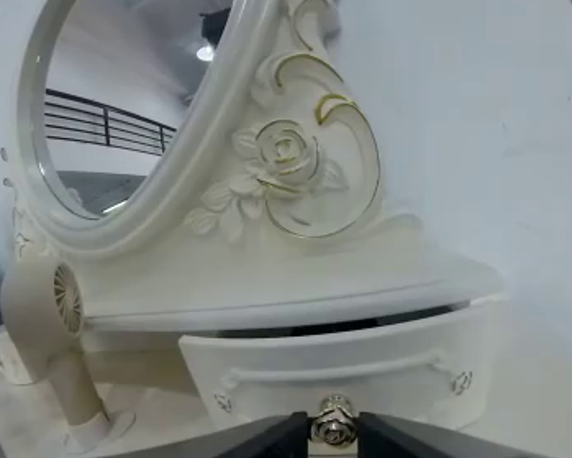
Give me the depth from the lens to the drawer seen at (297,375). 4.3 in
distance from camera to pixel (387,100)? 9.3 in
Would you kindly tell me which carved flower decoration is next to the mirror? A carved rose with leaves is next to the mirror.
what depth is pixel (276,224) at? 10.0 in
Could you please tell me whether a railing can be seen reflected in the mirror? Yes, it can.
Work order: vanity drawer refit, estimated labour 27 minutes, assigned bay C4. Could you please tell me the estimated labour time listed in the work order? The estimated labour time is 27 minutes.
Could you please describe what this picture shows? A gripper is at the ornate knob of a slightly open drawer on a cream-white vanity with a mirror and carved floral decoration, with a hair dryer-like object standing to the left.
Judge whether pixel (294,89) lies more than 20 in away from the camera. No
